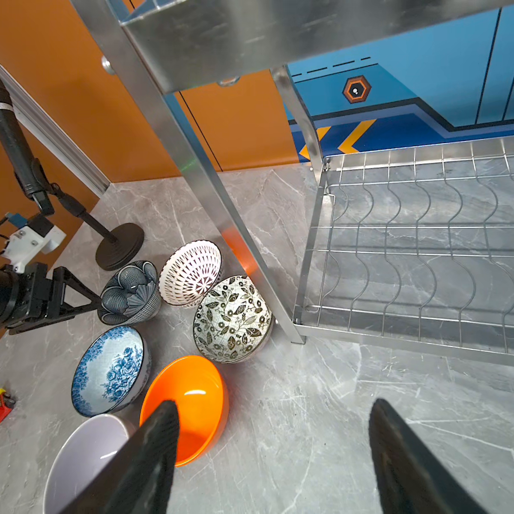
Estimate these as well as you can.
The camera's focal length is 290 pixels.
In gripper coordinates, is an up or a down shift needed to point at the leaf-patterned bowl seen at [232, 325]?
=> Down
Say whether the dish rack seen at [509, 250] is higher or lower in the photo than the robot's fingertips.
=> Higher
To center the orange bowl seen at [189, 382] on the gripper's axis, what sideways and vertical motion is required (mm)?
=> 113 millimetres left, 227 millimetres down
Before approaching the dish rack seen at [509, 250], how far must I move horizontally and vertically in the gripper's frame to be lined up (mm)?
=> 302 millimetres right, 78 millimetres down
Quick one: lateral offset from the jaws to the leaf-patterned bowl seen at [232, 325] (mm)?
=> 64 millimetres left
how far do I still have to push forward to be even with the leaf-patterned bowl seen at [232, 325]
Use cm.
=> Around 27.6 centimetres
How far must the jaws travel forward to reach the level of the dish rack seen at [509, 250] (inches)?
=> Around 10.8 inches
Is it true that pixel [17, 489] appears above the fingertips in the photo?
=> No
